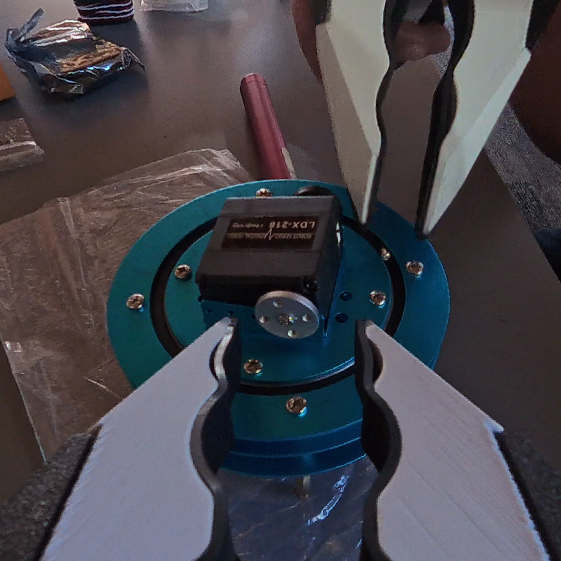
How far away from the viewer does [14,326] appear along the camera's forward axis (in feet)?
0.911

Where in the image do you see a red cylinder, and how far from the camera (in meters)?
(265, 119), 0.372 meters

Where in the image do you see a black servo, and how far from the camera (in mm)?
(269,247), 166 mm

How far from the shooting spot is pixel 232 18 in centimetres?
52.1

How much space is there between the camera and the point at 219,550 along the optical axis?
0.219ft

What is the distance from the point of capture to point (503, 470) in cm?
7.9

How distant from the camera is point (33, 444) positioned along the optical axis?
22.9cm

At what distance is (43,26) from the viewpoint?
52.2 centimetres

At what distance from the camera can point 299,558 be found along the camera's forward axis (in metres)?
0.186

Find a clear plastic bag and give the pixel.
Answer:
[75,277]

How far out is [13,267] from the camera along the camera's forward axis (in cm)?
31.0

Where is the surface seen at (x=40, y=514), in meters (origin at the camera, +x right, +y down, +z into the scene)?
(-0.036, 0.036, 0.073)
